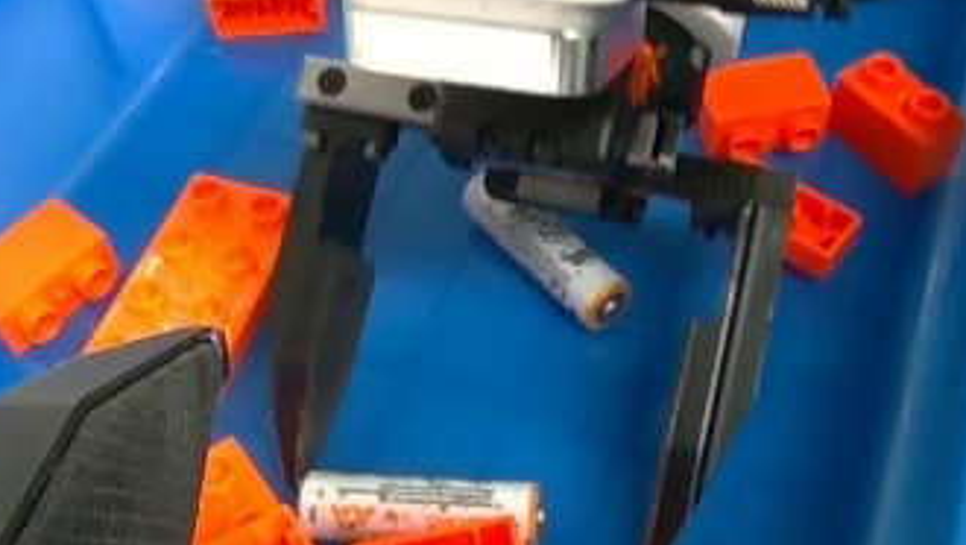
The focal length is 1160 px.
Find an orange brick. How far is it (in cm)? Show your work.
Location: (51, 262)
Edge pixels: (3, 232), (69, 314)
Span in the image = sqrt((69 - 3)^2 + (314 - 232)^2) = 105 px
Physical span: about 2.3 cm
Distance = focal length * physical span / span in the image = 1160 * 2.3 / 105 = 25.4 cm
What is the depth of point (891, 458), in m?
0.227
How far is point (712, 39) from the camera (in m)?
0.215
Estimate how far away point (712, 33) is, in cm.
21.4
